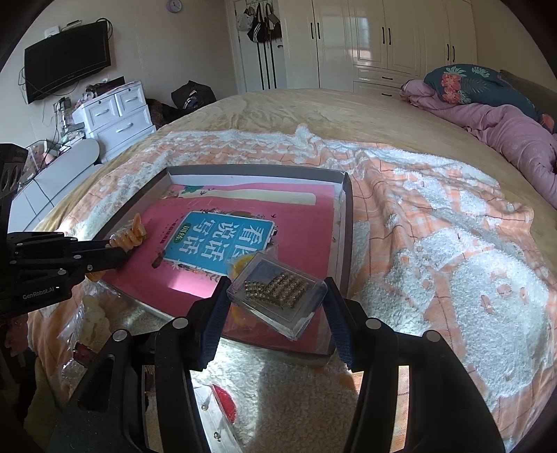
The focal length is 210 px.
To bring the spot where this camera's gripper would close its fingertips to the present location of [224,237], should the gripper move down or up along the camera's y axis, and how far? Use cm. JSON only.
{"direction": "up", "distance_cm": 2.7}

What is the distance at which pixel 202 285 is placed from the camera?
195mm

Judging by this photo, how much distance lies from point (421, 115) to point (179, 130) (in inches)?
45.07

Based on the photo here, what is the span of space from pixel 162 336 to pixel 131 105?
1.749 meters

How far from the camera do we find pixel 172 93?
1.760m

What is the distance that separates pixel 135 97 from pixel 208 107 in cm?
76.0

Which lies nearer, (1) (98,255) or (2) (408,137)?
(1) (98,255)

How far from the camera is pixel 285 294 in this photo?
3.97 inches

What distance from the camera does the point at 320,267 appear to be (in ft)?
0.664

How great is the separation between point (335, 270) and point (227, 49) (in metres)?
3.525

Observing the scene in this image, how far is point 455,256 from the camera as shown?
0.600 feet

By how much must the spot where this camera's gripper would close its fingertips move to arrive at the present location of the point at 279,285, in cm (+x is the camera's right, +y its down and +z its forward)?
(0.0, -0.8, -2.3)

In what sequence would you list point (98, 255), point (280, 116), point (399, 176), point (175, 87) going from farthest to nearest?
point (175, 87) → point (280, 116) → point (399, 176) → point (98, 255)

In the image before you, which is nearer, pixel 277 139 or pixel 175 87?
pixel 277 139

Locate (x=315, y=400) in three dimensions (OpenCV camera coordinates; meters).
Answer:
(0.027, 0.120, 0.113)

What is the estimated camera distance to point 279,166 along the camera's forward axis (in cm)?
28.8

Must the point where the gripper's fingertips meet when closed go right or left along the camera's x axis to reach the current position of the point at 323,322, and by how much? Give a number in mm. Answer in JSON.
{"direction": "right", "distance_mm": 35}

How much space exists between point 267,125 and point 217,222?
0.443m

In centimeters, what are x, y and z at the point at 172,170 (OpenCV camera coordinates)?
(-18.3, -10.3, 33.3)

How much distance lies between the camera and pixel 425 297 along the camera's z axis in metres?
0.150

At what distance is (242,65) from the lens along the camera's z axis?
2.576 metres

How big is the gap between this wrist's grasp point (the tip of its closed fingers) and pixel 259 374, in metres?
0.074

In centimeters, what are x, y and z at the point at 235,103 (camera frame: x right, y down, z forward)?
(-21.9, -66.6, 97.9)

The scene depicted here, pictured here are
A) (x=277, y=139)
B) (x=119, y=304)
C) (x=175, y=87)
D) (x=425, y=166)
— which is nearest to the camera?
(x=119, y=304)

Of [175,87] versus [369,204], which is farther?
[175,87]

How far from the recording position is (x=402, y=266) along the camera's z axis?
16.8cm

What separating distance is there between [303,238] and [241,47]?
3.524 metres
